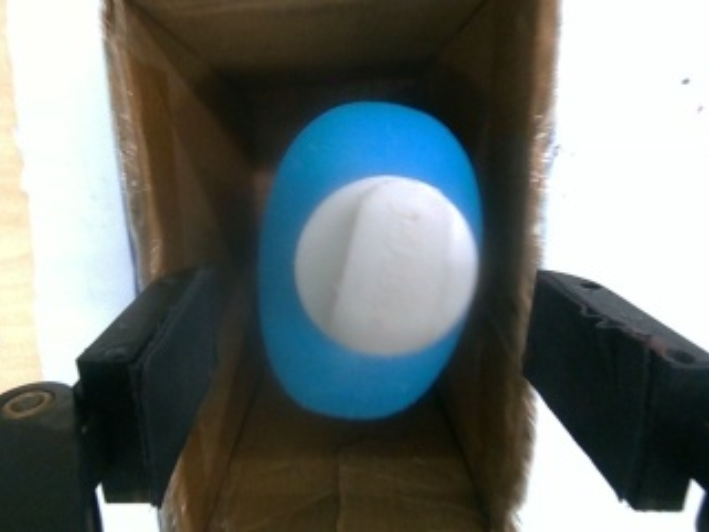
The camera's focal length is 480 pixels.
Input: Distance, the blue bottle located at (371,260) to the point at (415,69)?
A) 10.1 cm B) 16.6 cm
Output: B
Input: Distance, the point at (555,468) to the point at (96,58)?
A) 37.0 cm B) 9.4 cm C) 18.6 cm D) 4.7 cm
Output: A
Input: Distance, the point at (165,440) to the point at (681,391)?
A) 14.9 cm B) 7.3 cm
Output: B
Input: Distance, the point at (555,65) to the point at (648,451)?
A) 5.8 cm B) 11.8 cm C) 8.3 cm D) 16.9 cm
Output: C
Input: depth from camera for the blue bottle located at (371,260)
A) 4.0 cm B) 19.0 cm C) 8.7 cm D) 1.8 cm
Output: C
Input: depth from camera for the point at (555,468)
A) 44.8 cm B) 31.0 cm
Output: B
